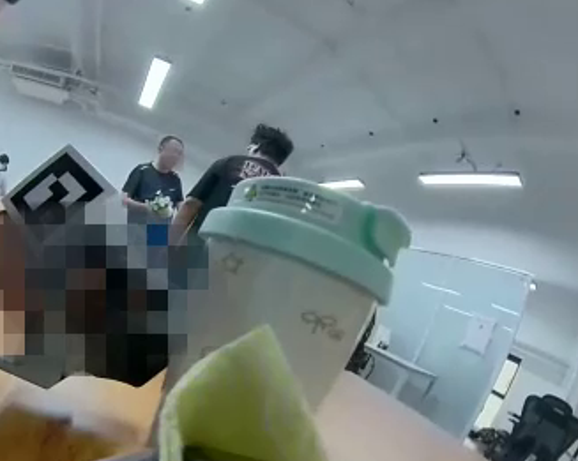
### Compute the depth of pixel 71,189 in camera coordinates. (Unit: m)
0.14

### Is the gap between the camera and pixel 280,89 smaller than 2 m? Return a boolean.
False

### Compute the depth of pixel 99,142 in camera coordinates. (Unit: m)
4.19

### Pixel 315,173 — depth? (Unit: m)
6.12

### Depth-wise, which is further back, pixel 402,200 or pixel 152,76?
pixel 402,200

